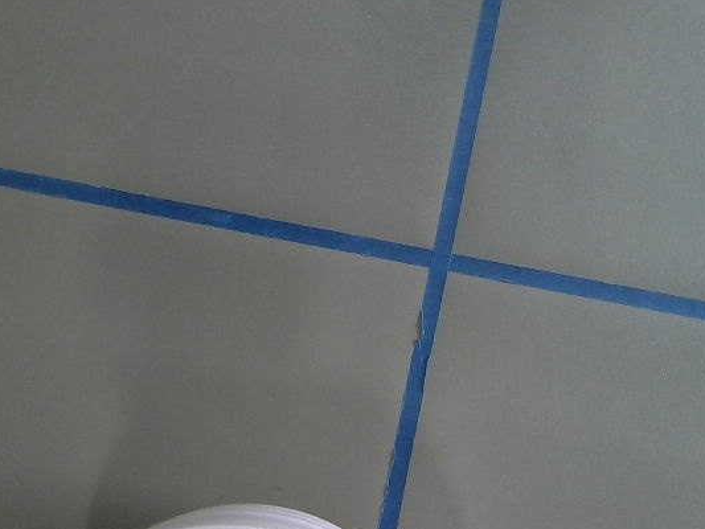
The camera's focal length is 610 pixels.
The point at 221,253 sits thirty-three centimetres from the camera.
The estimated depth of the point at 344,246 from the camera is thirty-three centimetres.
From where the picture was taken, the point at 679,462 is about thirty-three centimetres away.
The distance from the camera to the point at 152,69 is thirty-three centimetres.
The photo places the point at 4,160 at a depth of thirty-four centimetres.
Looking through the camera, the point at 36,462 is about thirty-four centimetres away.
